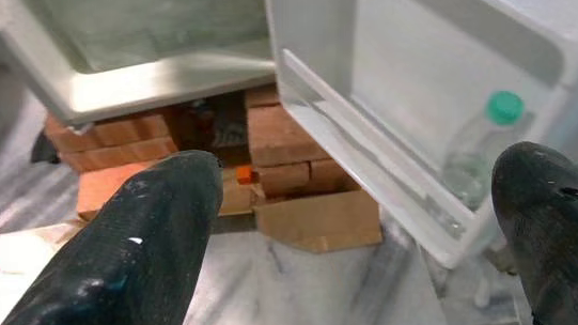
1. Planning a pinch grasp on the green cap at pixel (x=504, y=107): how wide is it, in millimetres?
approximately 31 millimetres
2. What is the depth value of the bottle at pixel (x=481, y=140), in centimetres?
approximately 41.2 centimetres
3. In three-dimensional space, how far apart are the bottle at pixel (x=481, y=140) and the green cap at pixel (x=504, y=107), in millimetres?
approximately 59 millimetres
